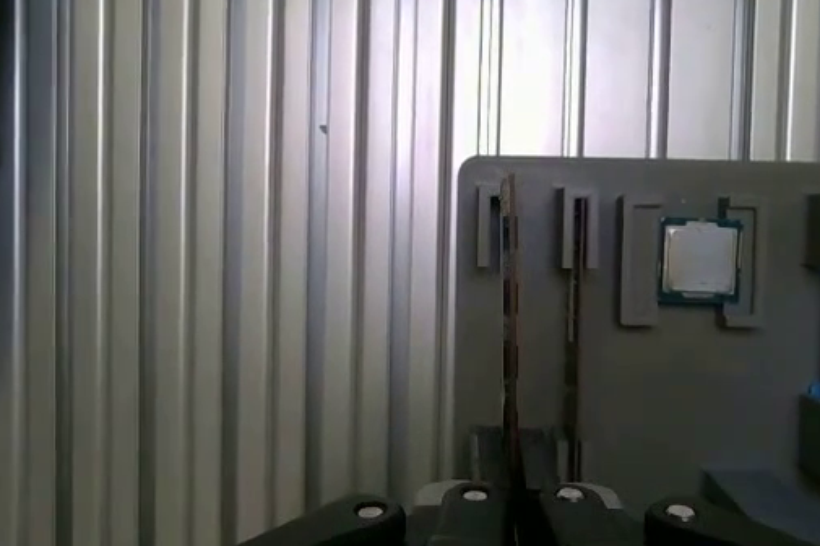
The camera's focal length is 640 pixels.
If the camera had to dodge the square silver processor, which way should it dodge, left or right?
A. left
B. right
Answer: A. left
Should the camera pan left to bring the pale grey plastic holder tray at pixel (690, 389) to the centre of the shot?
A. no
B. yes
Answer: A. no
